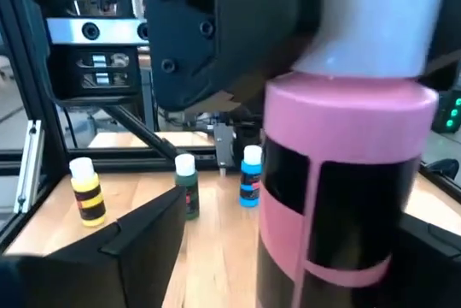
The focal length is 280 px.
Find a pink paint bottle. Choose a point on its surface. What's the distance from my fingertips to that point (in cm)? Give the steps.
Where the fingertips would meet: at (266, 199), depth ~ 10.9 cm
Pink paint bottle: at (349, 110), depth ~ 4.6 cm
Ahead = object depth - fingertip depth = 4.6 - 10.9 = -6.3 cm
Right of the fingertips ~ 0.8 cm
Down from the fingertips ~ -2.5 cm
Distance = sqrt(ahead**2 + right**2 + down**2) = sqrt((-6.3)**2 + 0.8**2 + (-2.5)**2) = 6.8 cm
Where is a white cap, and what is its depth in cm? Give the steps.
Pixel: (184, 161)
Edges: (185, 154), (185, 175)
Span in the image = 175 - 154 = 21 px
Physical span ~ 3.0 cm
Distance from the camera = focal length * physical span / span in the image = 280 * 3.0 / 21 = 40.0 cm
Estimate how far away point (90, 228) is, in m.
0.398
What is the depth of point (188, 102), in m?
0.099
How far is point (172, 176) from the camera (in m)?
0.529
